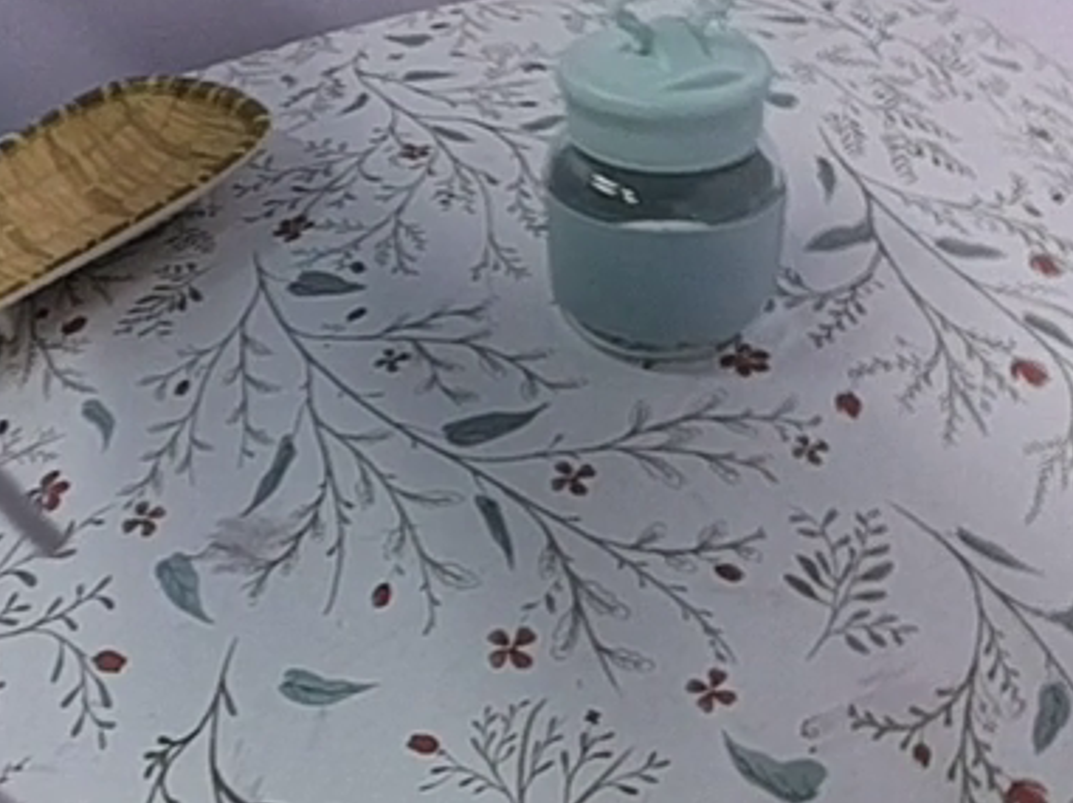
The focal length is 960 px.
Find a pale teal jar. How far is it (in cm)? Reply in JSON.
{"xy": [666, 184], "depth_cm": 27.4}
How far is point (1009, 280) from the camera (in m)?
0.350
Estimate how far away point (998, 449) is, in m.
0.292
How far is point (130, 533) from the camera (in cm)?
29.0
